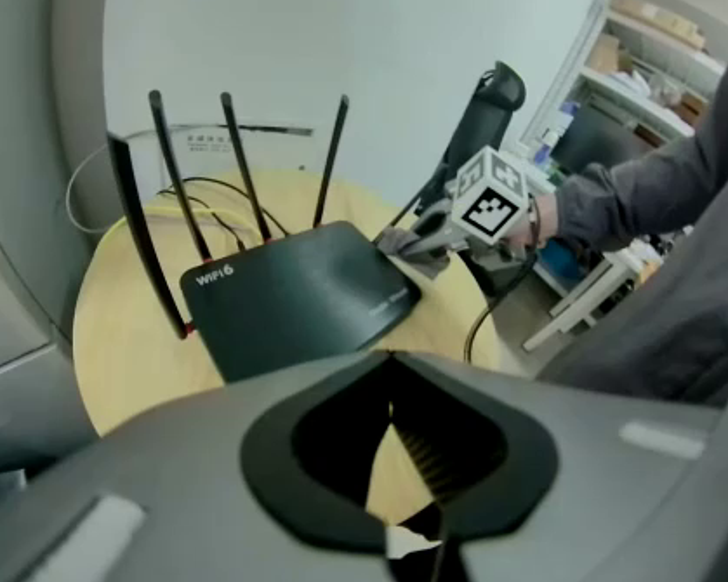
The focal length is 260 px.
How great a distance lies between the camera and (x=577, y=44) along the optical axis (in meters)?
0.80

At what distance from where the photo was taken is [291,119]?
464 millimetres

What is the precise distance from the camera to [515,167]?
27.2 cm

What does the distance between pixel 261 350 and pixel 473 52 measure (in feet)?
2.89

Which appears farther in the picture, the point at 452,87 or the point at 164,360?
the point at 452,87

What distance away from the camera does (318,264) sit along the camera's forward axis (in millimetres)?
327

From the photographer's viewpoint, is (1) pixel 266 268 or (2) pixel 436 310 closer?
(1) pixel 266 268

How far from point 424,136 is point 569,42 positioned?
129.4cm

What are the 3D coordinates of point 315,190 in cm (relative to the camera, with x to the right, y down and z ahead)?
(-10.2, -20.3, 50.6)

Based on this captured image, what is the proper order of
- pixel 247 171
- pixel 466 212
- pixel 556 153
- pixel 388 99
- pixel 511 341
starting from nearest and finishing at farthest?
pixel 247 171, pixel 466 212, pixel 388 99, pixel 556 153, pixel 511 341

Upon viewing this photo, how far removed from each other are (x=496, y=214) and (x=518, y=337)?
1.51 metres

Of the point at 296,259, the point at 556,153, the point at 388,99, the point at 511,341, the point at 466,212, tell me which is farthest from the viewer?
the point at 511,341

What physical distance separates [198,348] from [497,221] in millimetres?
358

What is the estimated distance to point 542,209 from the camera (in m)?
0.27

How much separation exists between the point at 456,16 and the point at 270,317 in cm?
79.1

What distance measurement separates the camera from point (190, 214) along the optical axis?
0.23 m

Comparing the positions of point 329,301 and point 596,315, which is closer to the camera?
point 329,301

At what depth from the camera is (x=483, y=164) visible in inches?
10.00

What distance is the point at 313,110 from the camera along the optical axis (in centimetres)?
47.1

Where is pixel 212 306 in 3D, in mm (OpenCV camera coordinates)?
(-151, 20, 251)

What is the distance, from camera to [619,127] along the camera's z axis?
77.4 centimetres

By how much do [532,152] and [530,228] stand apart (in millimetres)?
1385

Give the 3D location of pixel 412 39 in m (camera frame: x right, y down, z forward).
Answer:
(0.105, -0.575, 0.425)
